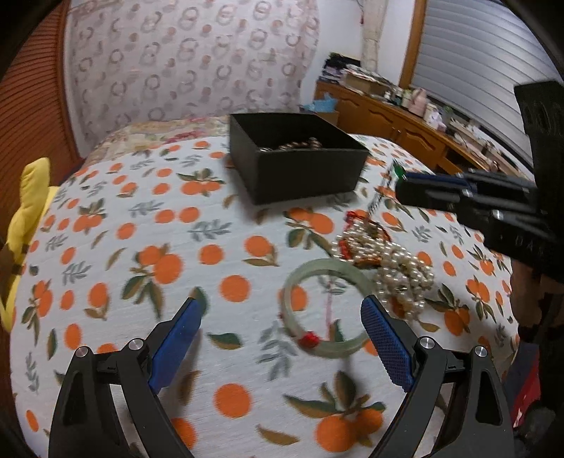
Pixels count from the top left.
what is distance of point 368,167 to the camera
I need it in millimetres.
around 305 millimetres
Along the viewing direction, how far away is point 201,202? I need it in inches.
around 7.9 inches
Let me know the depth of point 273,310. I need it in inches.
around 5.4 inches
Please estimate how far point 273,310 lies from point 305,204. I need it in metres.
around 0.118 metres
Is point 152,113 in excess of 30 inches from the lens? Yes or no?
yes
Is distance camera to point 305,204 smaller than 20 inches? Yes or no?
yes
